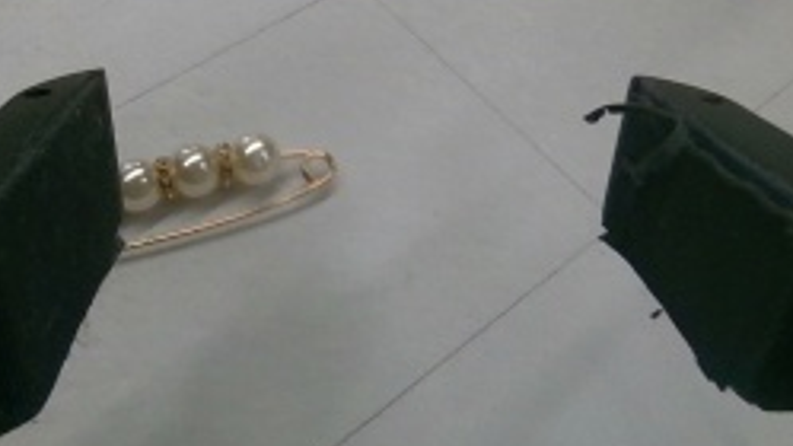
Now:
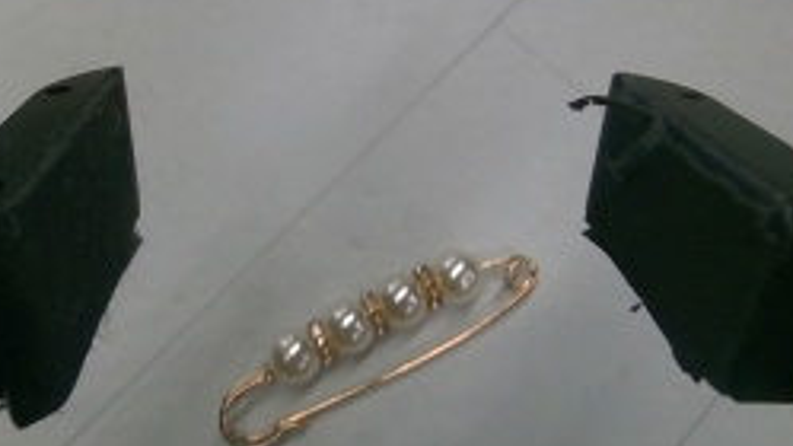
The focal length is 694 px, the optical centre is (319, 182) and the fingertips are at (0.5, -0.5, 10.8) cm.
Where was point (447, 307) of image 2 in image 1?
[244, 187]
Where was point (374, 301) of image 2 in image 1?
[167, 163]
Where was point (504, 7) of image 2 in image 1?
out of view
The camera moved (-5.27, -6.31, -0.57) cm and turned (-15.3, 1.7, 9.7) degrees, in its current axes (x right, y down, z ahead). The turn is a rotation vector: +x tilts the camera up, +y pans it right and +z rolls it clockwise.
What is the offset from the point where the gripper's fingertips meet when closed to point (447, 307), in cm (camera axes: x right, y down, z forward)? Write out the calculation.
Same point in image 1: (244, 187)
Lens distortion: small
With the camera's turn undone = (244, 187) rotated by (15.3, -1.7, -9.7) degrees = (206, 13)
Shift in y = 13 − 307 = -294 px
Pixels from centre = 13 − 182 = -169 px
Depth = (focal length × move down − pixels from centre × move ahead) ÷ shift = (694 × (-6.31) − (-169) × (-0.57)) ÷ (-294) = (-4379.14 − 96.33) ÷ (-294) = -4475.47 ÷ (-294) = 15.2 cm
Right of the camera = (x − centre x) × depth ÷ focal length = (447 − 319) × 15.2 ÷ 694 = 2.8 cm
Down from the camera = (y − centre y) × depth ÷ focal length = (307 − 182) × 15.2 ÷ 694 = 2.7 cm
From the fingertips = (right, down, depth) − fingertips = (2.8, 2.7, 15.2) − (0.5, -0.5, 10.8) = (2.3, 3.2, 4.4) cm
Between the fingers? no
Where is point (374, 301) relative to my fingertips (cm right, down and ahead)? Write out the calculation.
Same point in image 1: (167, 163)
Lens distortion: small
With the camera's turn undone = (167, 163) rotated by (15.3, -1.7, -9.7) degrees = (122, 1)
Shift in y = 1 − 301 = -300 px
Pixels from centre = 1 − 182 = -181 px
Depth = (focal length × move down − pixels from centre × move ahead) ÷ shift = (694 × (-6.31) − (-181) × (-0.57)) ÷ (-300) = (-4379.14 − 103.17) ÷ (-300) = -4482.31 ÷ (-300) = 14.9 cm
Right of the camera = (x − centre x) × depth ÷ focal length = (374 − 319) × 14.9 ÷ 694 = 1.2 cm
Down from the camera = (y − centre y) × depth ÷ focal length = (301 − 182) × 14.9 ÷ 694 = 2.6 cm
From the fingertips = (right, down, depth) − fingertips = (1.2, 2.6, 14.9) − (0.5, -0.5, 10.8) = (0.7, 3.1, 4.1) cm
Between the fingers? no
